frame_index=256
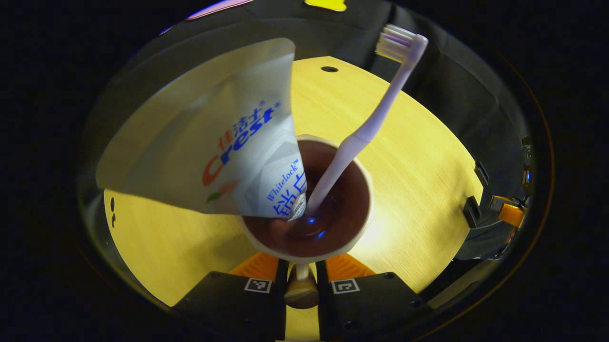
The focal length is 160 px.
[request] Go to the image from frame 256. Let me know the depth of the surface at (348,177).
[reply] ~10.0 cm
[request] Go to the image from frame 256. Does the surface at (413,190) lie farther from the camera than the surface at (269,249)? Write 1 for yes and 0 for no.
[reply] 1
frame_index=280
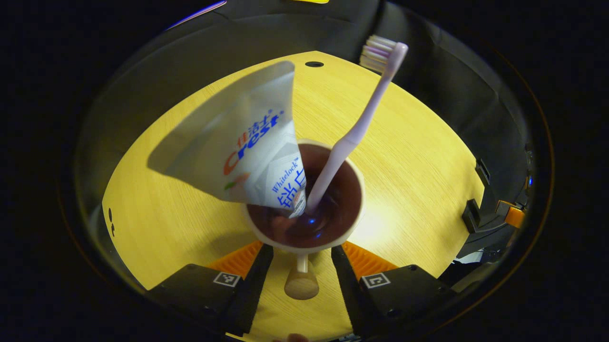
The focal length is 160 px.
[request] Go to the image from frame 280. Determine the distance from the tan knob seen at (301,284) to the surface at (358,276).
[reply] ~3.7 cm
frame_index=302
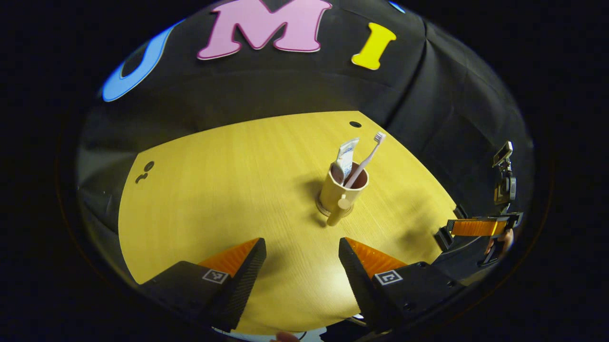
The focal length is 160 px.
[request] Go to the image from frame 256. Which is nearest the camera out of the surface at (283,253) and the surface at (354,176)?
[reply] The surface at (283,253)
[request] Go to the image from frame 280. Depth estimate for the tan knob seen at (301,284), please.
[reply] ~7.5 cm
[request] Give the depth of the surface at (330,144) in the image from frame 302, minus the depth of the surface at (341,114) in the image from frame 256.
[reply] 22.6 cm
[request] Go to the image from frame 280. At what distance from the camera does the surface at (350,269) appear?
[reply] ~8.2 cm
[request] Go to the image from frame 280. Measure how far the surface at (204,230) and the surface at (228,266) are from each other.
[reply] ~12.6 cm
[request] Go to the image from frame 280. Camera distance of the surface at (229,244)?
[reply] ~16.2 cm
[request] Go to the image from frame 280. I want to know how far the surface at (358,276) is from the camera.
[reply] ~7.1 cm
